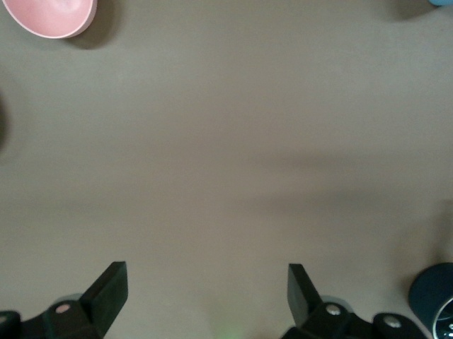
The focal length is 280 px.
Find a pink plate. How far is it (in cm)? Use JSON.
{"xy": [52, 19], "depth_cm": 44.2}
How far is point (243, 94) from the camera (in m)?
0.494
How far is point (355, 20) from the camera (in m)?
0.467
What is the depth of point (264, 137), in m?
0.515
